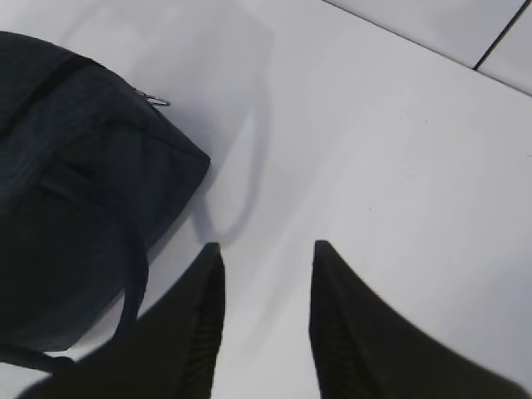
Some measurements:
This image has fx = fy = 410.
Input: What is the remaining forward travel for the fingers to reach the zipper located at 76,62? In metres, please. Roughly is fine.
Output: About 0.18 metres
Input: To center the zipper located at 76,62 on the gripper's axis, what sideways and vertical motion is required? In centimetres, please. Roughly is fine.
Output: 12 centimetres to the left, 3 centimetres up
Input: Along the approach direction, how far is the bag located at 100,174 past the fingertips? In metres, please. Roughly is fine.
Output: About 0.15 metres
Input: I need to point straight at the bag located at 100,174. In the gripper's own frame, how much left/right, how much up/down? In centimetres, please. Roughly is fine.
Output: 10 centimetres to the left, 3 centimetres down
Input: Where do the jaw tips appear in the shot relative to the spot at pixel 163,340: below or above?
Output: Above
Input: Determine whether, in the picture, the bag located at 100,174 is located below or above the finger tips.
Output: Above
